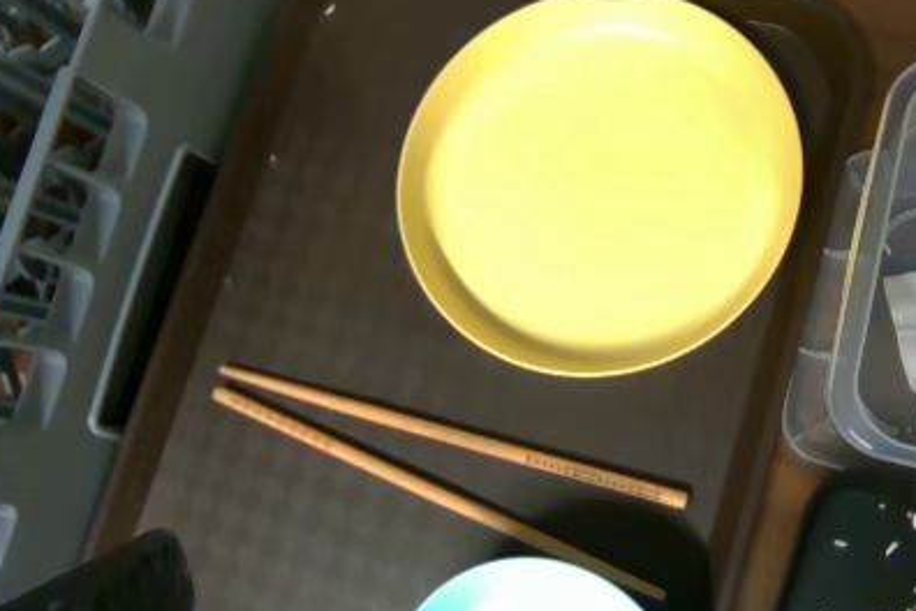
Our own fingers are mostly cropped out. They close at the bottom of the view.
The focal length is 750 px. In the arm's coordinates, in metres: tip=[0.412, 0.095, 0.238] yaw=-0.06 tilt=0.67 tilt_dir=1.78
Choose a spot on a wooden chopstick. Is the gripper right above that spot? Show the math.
Wooden chopstick: pixel (641, 489)
Going straight down, the gripper lands at: (668, 521)
Error right in the image ≈ -0.012 m
Error up in the image ≈ 0.013 m
Image right, in the arm's axes = (cos(yaw), sin(yaw)) = (cos(-0.06), sin(-0.06)) = (0.998, -0.060)
Image up, in the arm's axes = (-sin(yaw), cos(yaw)) = (0.060, 0.998)
Move = error right · image right + error up · image up = -0.012 · (0.998, -0.060) + 0.013 · (0.060, 0.998) = (-0.011, 0.014) m
Target = tip + move = (0.412, 0.095) + (-0.011, 0.014) = (0.401, 0.109) m
Distance to move = √((-0.011)² + 0.014²) = 0.018 m
Lined up (within 0.02 m)? 0.018 < 0.02, so yes
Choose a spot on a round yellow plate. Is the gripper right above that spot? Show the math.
Round yellow plate: pixel (600, 170)
Going straight down, the gripper lands at: (668, 521)
Error right in the image ≈ -0.029 m
Error up in the image ≈ 0.164 m
Image right, in the arm's axes = (cos(yaw), sin(yaw)) = (cos(-0.06), sin(-0.06)) = (0.998, -0.060)
Image up, in the arm's axes = (-sin(yaw), cos(yaw)) = (0.060, 0.998)
Move = error right · image right + error up · image up = -0.029 · (0.998, -0.060) + 0.164 · (0.060, 0.998) = (-0.019, 0.165) m
Target = tip + move = (0.412, 0.095) + (-0.019, 0.165) = (0.393, 0.260) m
Distance to move = √((-0.019)² + 0.165²) = 0.166 m
Lined up (within 0.02 m)? 0.166 ≥ 0.02, so no
